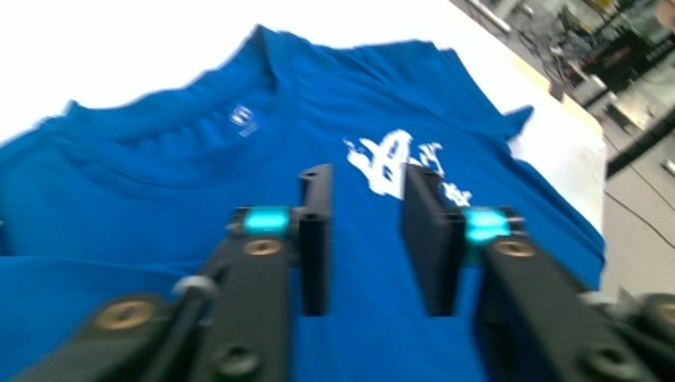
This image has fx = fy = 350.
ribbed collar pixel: (242, 120)
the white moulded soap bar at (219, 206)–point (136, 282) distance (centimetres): no white moulded soap bar visible
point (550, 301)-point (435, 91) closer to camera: point (550, 301)
